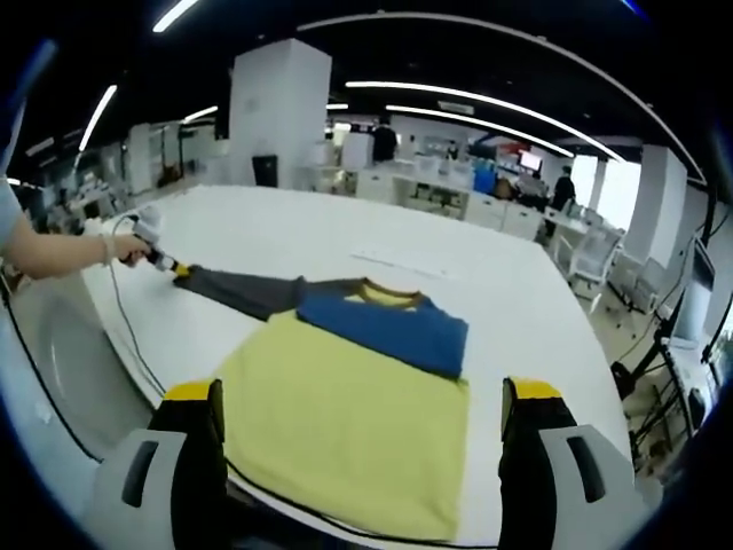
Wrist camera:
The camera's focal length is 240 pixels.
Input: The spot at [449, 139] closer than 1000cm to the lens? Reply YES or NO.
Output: YES.
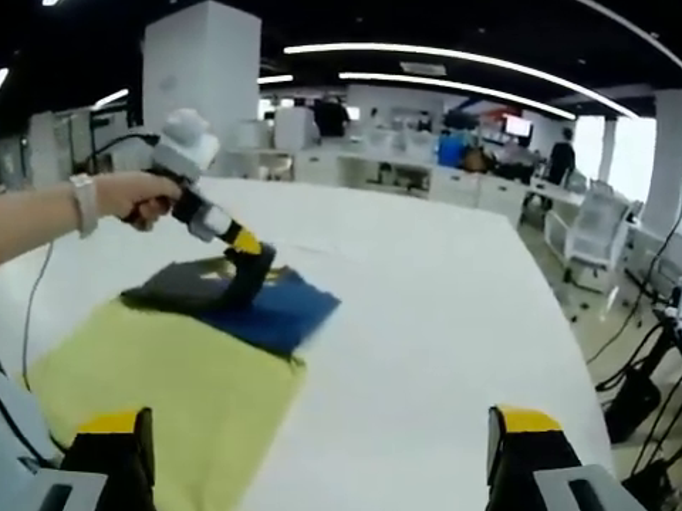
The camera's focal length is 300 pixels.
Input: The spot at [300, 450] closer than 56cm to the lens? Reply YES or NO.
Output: YES.
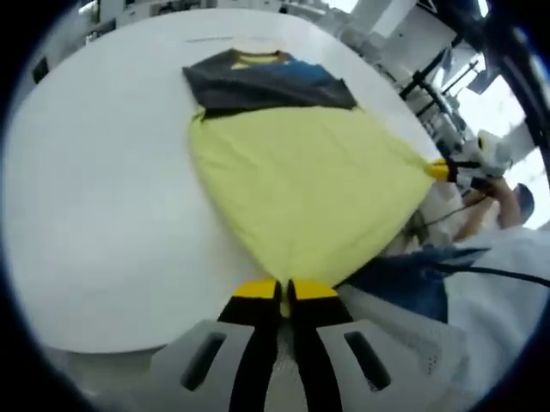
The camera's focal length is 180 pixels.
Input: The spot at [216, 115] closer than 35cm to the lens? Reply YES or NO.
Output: YES.
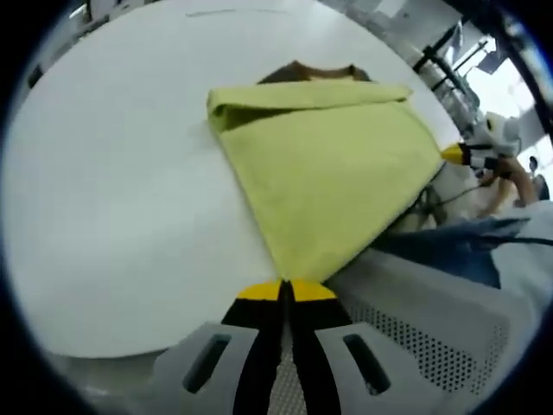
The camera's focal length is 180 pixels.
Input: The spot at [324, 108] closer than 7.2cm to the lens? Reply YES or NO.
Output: NO.
